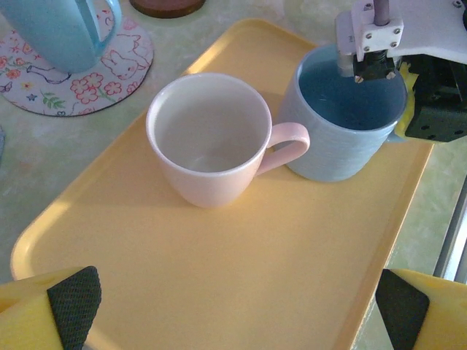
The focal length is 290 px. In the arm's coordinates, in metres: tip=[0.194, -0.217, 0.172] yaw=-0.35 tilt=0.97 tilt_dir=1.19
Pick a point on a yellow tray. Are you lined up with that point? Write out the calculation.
Yellow tray: pixel (256, 277)
Where the gripper would land if it went straight down: (229, 294)
Error right in the image: about 0.023 m
Error up in the image: about 0.014 m
Image right, in the arm's axes = (cos(yaw), sin(yaw)) = (cos(-0.35), sin(-0.35)) = (0.939, -0.343)
Image up, in the arm's axes = (-sin(yaw), cos(yaw)) = (0.343, 0.939)
Move = error right * image right + error up * image up = 0.023 * (0.939, -0.343) + 0.014 * (0.343, 0.939) = (0.026, 0.005) m
Goal = tip + move = (0.194, -0.217) + (0.026, 0.005) = (0.220, -0.212) m
Length of the move = sqrt(0.026^2 + 0.005^2) = 0.026 m
Lined up (within 0.02 m)? 0.026 >= 0.02, so no
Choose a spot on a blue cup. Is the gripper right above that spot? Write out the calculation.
Blue cup: pixel (342, 120)
Where the gripper would land if it went straight down: (229, 294)
Error right in the image: about 0.111 m
Error up in the image: about 0.162 m
Image right, in the arm's axes = (cos(yaw), sin(yaw)) = (cos(-0.35), sin(-0.35)) = (0.939, -0.343)
Image up, in the arm's axes = (-sin(yaw), cos(yaw)) = (0.343, 0.939)
Move = error right * image right + error up * image up = 0.111 * (0.939, -0.343) + 0.162 * (0.343, 0.939) = (0.160, 0.114) m
Goal = tip + move = (0.194, -0.217) + (0.160, 0.114) = (0.354, -0.103) m
Length of the move = sqrt(0.160^2 + 0.114^2) = 0.196 m
Lined up (within 0.02 m)? 0.196 >= 0.02, so no
